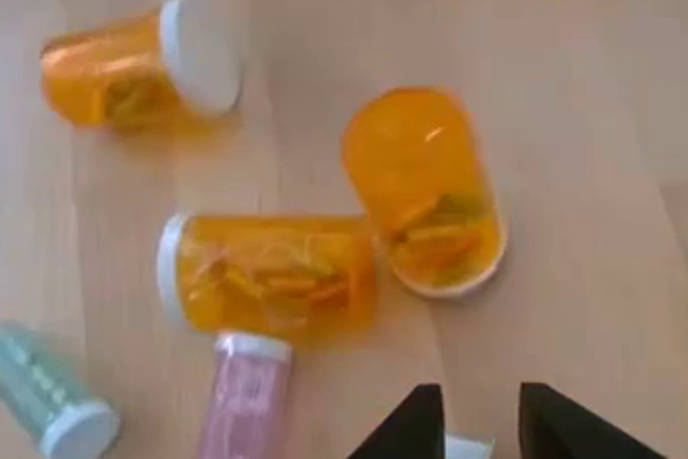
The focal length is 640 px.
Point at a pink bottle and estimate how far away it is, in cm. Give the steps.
Position in the image: (237, 424)
Endpoints: (205, 422), (281, 433)
Apparent size = √((281 − 205)² + (433 − 422)²) = 77 px
Physical size ≈ 2.6 cm
Distance from the camera = focal length × physical size / apparent size = 640 × 2.6 / 77 = 21.6 cm
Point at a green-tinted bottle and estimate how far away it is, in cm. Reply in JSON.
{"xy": [42, 395], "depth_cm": 22.8}
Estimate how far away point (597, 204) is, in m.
0.232
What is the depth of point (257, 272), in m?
0.212
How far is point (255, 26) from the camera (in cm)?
28.0
